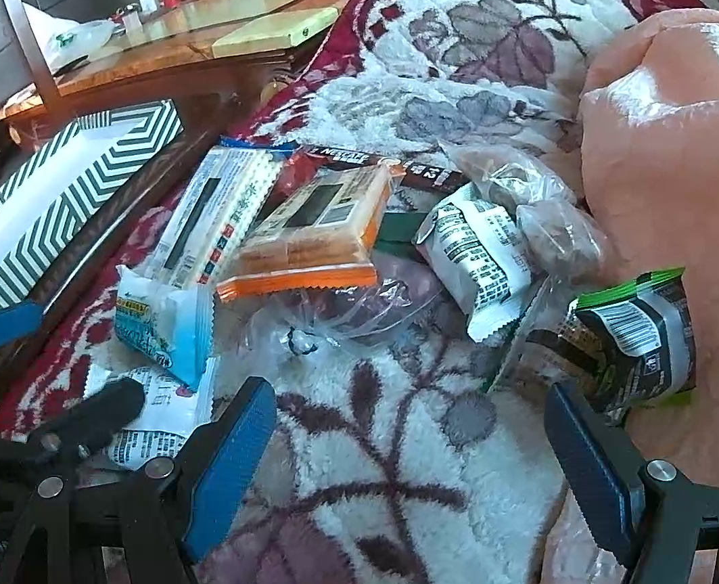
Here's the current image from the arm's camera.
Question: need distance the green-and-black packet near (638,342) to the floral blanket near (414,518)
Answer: 10.7 cm

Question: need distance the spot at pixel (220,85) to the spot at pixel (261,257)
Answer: 64.1 cm

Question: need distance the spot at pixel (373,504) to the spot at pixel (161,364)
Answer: 11.0 cm

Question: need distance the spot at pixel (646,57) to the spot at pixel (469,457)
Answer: 36.2 cm

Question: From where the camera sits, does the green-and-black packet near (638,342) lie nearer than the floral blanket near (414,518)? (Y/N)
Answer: Y

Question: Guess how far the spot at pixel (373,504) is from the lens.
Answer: 15.2 cm

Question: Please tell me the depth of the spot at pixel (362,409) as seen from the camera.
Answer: 17.7 cm

